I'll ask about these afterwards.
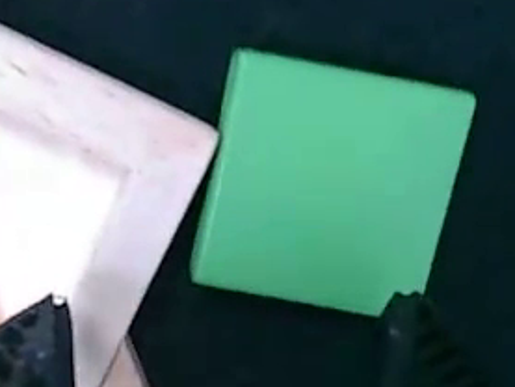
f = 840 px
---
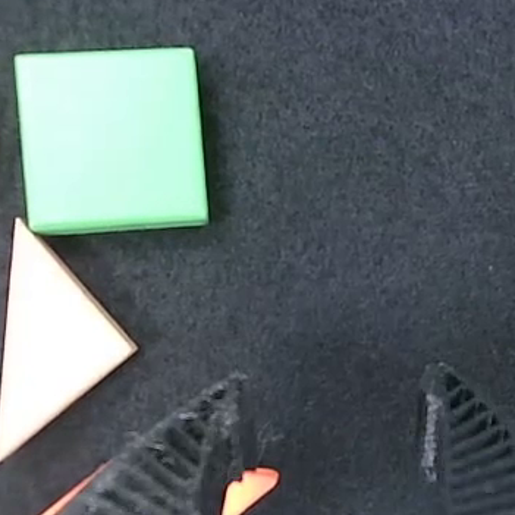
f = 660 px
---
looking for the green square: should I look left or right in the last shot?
Left
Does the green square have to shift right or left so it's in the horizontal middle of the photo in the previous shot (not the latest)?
Left
